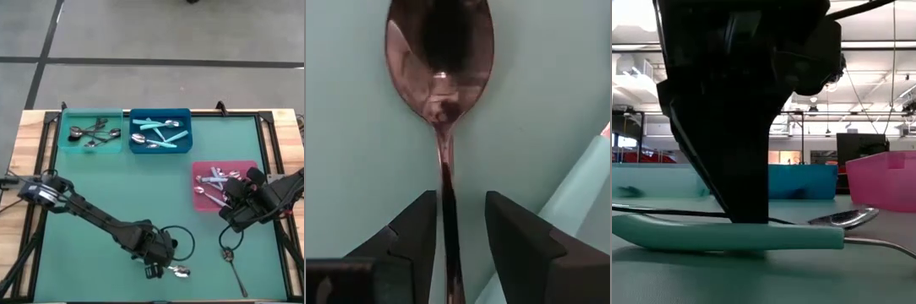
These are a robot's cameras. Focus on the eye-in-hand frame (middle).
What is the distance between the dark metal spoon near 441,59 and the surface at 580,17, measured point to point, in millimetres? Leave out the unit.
55
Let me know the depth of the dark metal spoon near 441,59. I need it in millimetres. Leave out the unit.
96
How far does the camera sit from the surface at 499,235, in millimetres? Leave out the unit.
90
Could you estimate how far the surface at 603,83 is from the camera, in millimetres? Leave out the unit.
112
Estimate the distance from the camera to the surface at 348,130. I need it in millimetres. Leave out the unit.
97
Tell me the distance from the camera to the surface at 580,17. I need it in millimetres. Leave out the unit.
106
